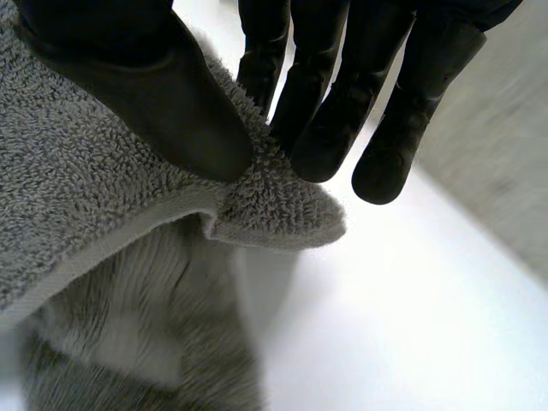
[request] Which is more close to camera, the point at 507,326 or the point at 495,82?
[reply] point at 507,326
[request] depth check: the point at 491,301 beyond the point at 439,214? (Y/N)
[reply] N
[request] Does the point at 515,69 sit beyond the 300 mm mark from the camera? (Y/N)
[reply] Y
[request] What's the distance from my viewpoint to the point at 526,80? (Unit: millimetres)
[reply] 505
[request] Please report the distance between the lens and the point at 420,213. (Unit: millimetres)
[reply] 514
